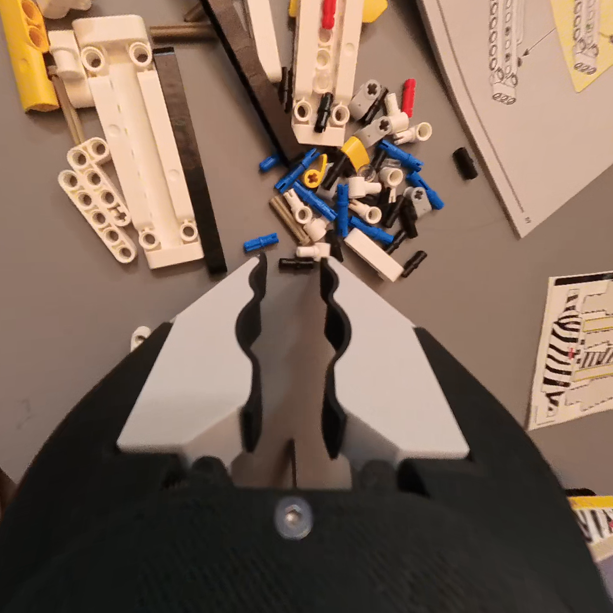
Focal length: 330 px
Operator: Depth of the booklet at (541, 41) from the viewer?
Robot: 15.2 centimeters
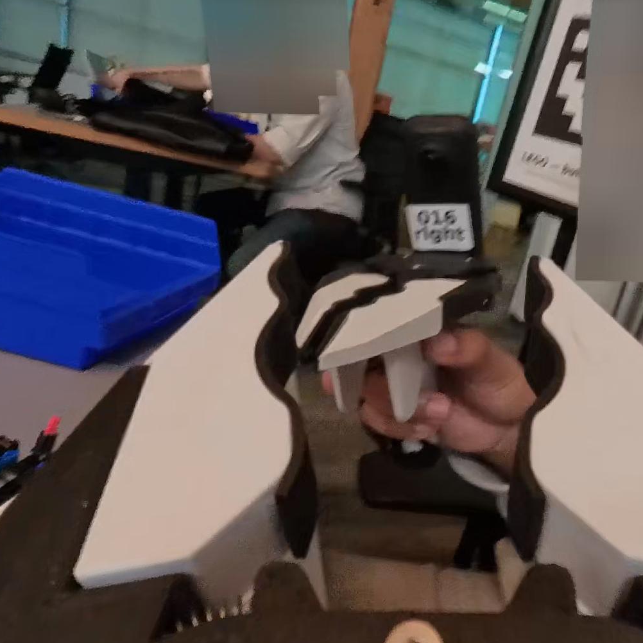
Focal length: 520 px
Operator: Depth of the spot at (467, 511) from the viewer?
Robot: 41.9 centimeters
